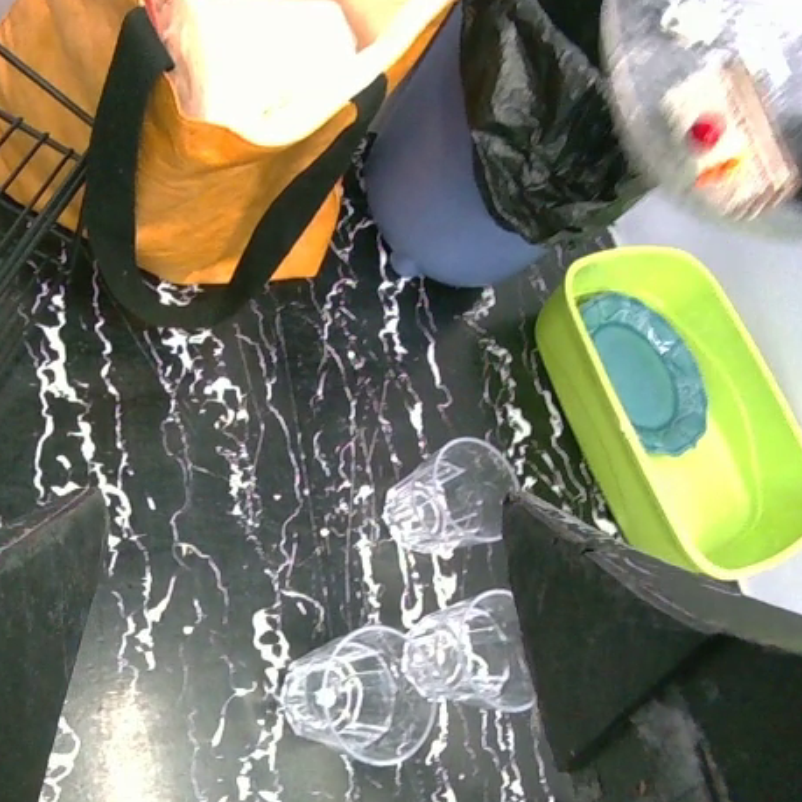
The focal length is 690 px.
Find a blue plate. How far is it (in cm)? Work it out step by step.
Position in the image: (650, 366)
Opposite edges: (614, 294), (691, 447)
Size in pixels = √((691 - 614)² + (447 - 294)²) = 171 px
Real size ≈ 19.8 cm
Depth = focal length · real size / size in pixels = 690 · 19.8 / 171 = 79.9 cm
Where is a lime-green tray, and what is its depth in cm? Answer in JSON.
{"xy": [724, 508], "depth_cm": 78.2}
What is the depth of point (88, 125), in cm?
39.6
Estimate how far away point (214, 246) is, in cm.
53.5
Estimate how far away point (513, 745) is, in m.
0.562
